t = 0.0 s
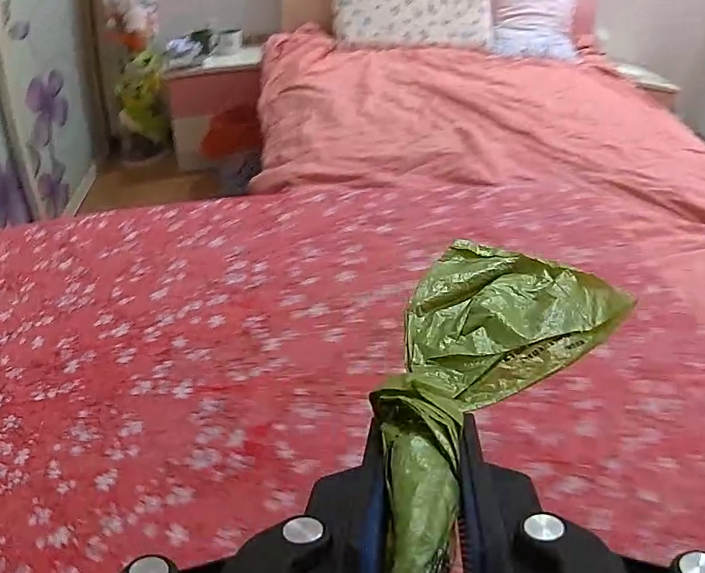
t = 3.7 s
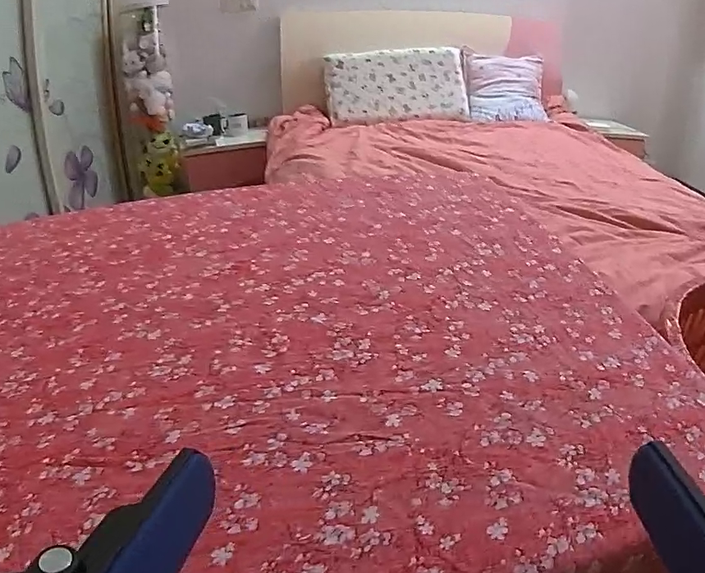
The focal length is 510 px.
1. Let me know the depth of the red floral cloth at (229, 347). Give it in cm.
Approximately 35cm.
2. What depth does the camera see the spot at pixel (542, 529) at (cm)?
That's 21cm.
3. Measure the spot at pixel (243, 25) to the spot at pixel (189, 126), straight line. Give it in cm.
They're about 57cm apart.
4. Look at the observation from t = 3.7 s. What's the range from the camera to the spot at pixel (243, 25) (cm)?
Around 225cm.
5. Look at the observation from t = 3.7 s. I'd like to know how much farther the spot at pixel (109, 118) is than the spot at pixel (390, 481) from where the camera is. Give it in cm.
201cm.
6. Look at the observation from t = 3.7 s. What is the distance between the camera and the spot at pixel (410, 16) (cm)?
About 226cm from the camera.
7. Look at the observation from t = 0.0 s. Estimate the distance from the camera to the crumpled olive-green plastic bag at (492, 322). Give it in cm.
The crumpled olive-green plastic bag at (492, 322) sits about 13cm away.
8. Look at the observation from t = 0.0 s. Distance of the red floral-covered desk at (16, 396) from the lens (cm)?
The red floral-covered desk at (16, 396) sits about 27cm away.
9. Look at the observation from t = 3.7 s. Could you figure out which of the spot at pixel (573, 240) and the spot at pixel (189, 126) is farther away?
The spot at pixel (189, 126) sits farther back.
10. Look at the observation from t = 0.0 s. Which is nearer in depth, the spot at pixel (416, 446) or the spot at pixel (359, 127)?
The spot at pixel (416, 446) is nearer the lens.
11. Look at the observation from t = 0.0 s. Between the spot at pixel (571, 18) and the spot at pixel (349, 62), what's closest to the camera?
The spot at pixel (349, 62), I think.
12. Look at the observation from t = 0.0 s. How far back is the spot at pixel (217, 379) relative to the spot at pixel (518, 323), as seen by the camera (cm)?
It's 16cm deeper.
